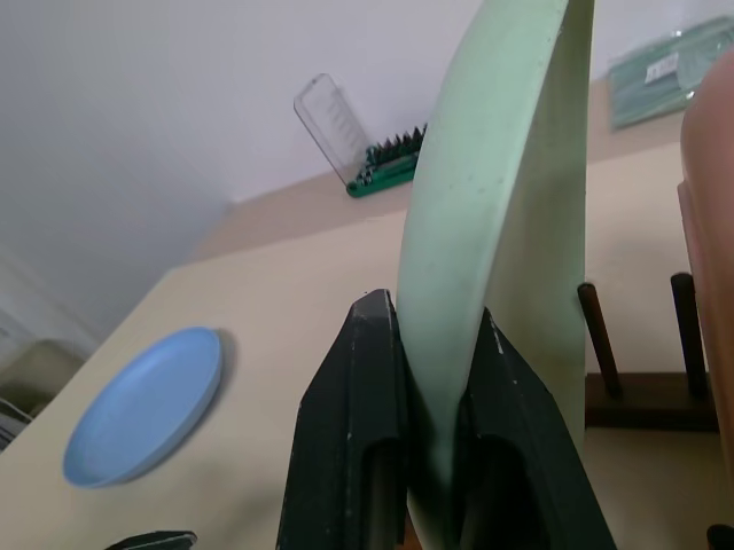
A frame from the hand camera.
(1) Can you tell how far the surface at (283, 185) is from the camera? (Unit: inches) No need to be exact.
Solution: approximately 33 inches
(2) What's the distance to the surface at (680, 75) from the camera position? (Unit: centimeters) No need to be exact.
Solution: approximately 43 centimeters
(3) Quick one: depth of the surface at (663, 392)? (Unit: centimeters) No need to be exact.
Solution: approximately 23 centimeters
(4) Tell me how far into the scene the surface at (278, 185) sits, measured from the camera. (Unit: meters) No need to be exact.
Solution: approximately 0.83 meters
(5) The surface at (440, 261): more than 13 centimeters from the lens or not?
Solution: no
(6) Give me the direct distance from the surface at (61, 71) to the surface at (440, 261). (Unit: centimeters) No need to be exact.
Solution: approximately 99 centimeters
